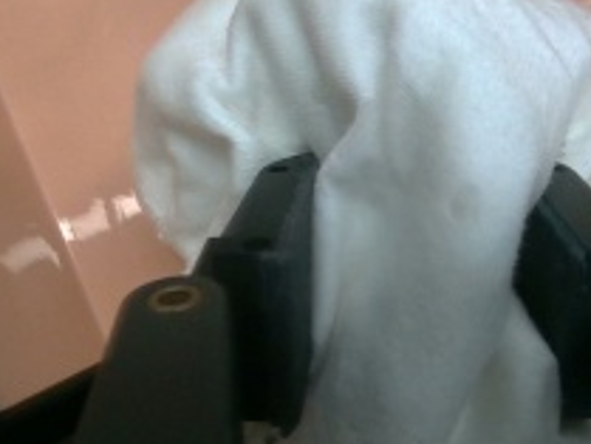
Please tell me whether point (173, 318) or point (41, 253) is farther from the camera.
point (41, 253)
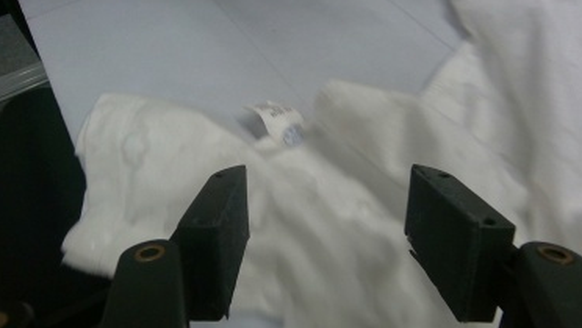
Please tell me whether the small label at (276, 122) or the crumpled white cloth at (318, 242) is farther from the camera.
the small label
